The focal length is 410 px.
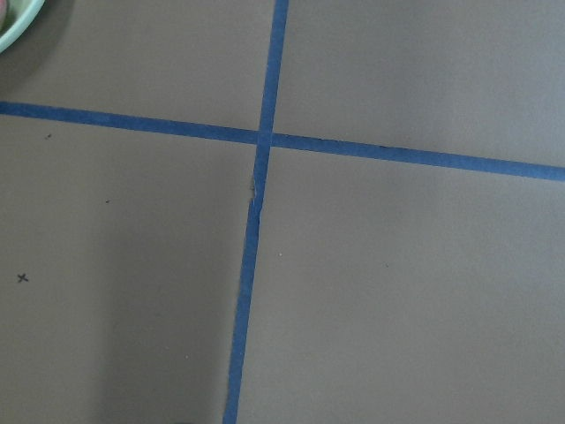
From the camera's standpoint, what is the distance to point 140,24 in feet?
0.987

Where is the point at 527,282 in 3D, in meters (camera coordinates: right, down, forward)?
(0.181, 0.053, 0.302)

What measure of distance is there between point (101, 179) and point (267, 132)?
128 millimetres

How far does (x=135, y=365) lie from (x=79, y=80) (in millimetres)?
215

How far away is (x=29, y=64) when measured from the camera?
0.988 ft

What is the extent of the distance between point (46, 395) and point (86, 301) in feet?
0.252

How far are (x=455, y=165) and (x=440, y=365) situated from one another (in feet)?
0.487

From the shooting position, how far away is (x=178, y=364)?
0.995ft

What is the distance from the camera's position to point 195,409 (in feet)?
0.996

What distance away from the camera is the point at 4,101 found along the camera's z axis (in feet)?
0.989

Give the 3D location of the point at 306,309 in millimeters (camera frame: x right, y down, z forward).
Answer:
(17, 73, 303)

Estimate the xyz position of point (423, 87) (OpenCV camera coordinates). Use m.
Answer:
(0.103, -0.090, 0.301)

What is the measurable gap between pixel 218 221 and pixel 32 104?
0.163 metres

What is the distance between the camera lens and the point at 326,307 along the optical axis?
0.993 ft

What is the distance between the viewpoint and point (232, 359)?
0.303 m

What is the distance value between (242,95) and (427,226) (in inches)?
6.59

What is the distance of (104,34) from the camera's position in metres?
0.301

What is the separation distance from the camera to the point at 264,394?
30.3 cm
